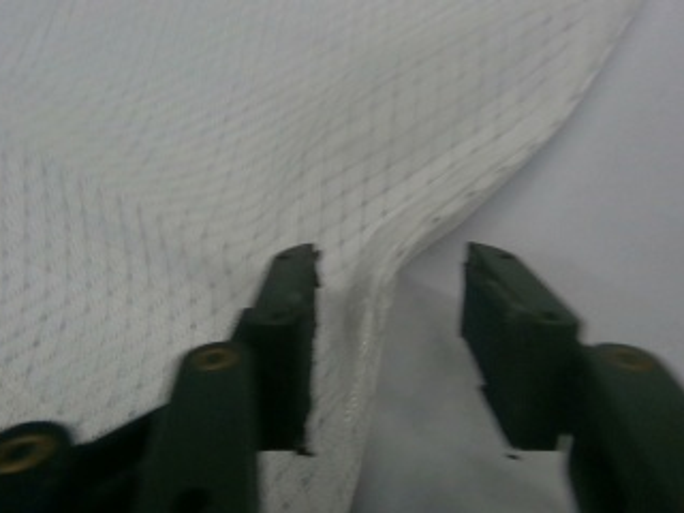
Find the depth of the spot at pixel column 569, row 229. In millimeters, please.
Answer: 130 millimetres
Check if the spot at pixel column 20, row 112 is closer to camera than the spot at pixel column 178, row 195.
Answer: no
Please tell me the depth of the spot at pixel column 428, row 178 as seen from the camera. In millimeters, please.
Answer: 118 millimetres
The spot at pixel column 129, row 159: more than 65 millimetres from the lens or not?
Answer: yes
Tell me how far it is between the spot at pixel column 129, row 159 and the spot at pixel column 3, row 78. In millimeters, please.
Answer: 76 millimetres
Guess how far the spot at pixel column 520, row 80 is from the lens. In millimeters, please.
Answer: 140 millimetres
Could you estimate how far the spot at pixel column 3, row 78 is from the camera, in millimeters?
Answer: 174 millimetres
